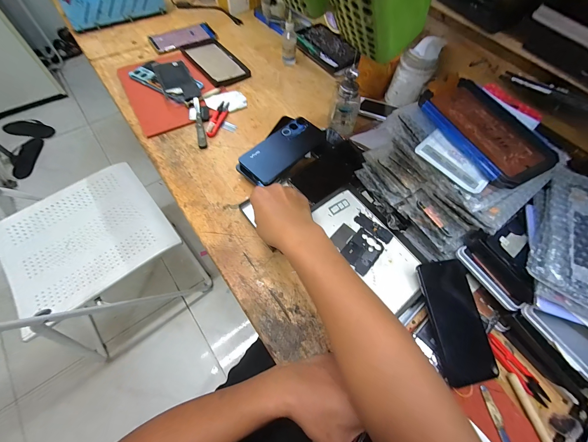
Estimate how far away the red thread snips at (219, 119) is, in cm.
55.1
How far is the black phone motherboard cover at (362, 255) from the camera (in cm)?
39.9
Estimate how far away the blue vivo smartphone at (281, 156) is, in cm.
48.7
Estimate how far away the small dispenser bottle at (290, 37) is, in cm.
61.8
